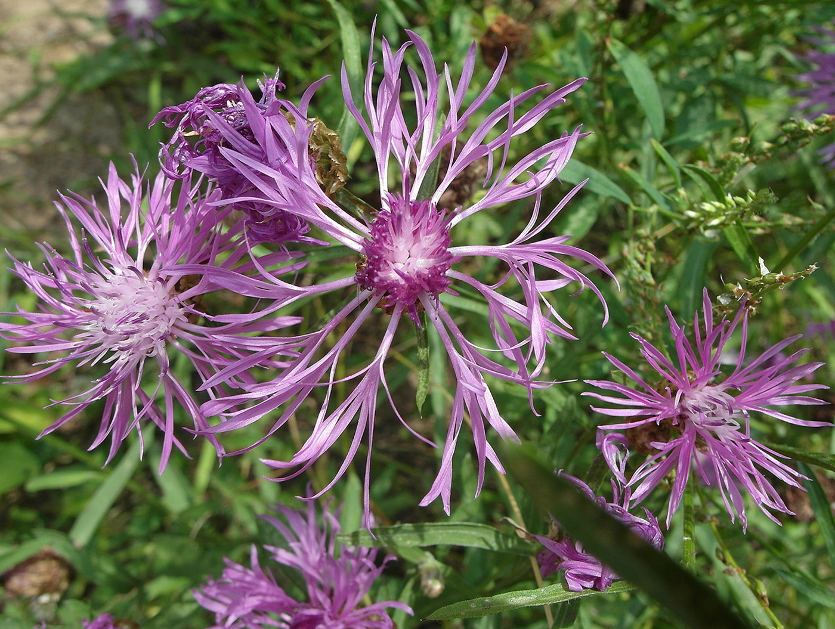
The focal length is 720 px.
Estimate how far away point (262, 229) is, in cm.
7.6
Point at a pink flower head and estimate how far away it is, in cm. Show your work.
Position in the image: (417, 259)
Edge pixels: (334, 479), (501, 65)
Size in pixels = √((501 − 334)² + (479 − 65)²) = 446 px
Actual size ≈ 4.7 cm
Distance from the camera = focal length × actual size / size in pixels = 720 × 4.7 / 446 = 7.6 cm
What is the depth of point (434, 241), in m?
0.075
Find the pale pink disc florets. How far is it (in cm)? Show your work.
Position in the image: (407, 254)
Edge pixels: (395, 305), (418, 202)
Size in pixels = √((418 − 395)² + (305 − 202)²) = 106 px
Actual size ≈ 1.1 cm
Distance from the camera = focal length × actual size / size in pixels = 720 × 1.1 / 106 = 7.5 cm
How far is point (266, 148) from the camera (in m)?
0.071
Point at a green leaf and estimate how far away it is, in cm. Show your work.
Position in the image: (517, 601)
Edge pixels: (426, 617), (631, 585)
Size in pixels = √((631 − 426)² + (617 − 585)²) = 207 px
Actual size ≈ 2.1 cm
Distance from the camera = focal length × actual size / size in pixels = 720 × 2.1 / 207 = 7.3 cm
